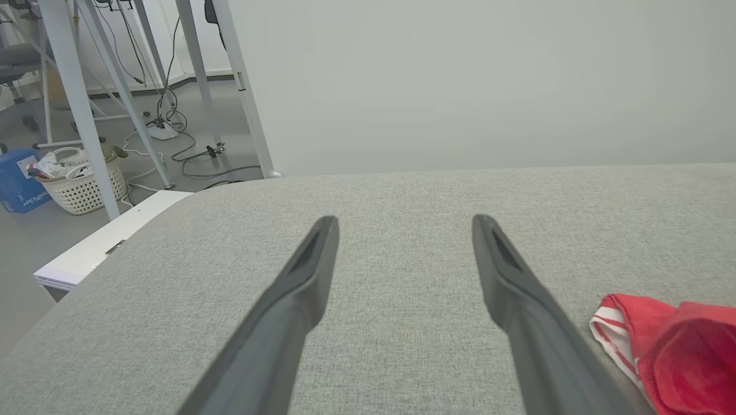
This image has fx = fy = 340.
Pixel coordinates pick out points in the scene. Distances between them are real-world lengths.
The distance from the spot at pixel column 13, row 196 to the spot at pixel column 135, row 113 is 64.0cm.
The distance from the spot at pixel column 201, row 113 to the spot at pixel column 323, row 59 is 182.8cm.
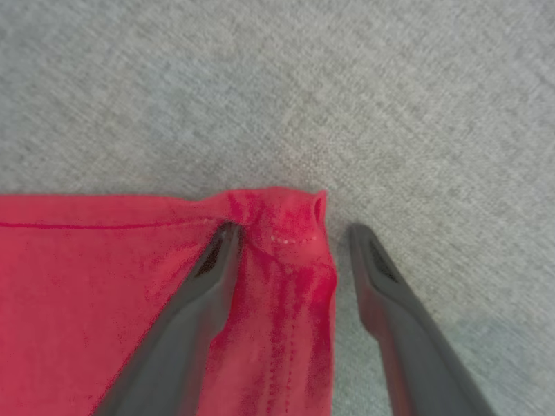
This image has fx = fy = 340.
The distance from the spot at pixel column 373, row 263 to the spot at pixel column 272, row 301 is 3.3cm.
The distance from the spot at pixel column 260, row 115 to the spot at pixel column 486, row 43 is 6.9cm.
